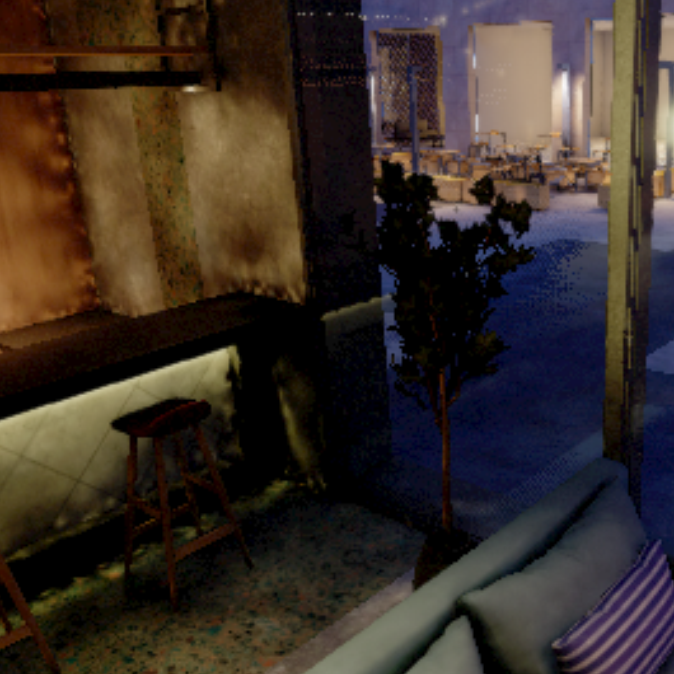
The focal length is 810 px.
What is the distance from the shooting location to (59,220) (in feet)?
20.8

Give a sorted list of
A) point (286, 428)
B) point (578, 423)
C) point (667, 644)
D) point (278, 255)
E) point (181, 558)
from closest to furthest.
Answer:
point (667, 644), point (181, 558), point (278, 255), point (286, 428), point (578, 423)

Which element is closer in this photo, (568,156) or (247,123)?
(247,123)

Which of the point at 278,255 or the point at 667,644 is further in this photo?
the point at 278,255

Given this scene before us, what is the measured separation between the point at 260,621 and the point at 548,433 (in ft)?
10.8

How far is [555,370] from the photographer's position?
782cm

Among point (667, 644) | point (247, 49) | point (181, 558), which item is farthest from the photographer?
point (247, 49)

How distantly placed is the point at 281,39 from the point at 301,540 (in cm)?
268

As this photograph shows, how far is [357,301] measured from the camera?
5054 mm

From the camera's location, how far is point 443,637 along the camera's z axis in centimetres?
244

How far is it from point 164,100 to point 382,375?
213cm

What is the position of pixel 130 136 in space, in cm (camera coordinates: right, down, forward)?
(-125, -129, 566)

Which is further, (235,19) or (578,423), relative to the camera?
(578,423)

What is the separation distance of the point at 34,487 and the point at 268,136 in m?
2.18

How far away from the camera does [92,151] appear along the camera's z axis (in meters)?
6.07

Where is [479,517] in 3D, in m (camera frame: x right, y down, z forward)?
(0.85, 1.05, 4.64)

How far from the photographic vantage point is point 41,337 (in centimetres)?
602

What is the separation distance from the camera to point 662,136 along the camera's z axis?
2786 cm

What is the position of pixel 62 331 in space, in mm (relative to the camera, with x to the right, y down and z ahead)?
(-1796, -29, 6106)

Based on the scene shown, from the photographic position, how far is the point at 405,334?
3.41 meters

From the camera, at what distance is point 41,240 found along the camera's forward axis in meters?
6.29

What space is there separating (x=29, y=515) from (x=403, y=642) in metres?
2.67

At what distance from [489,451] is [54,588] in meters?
3.18
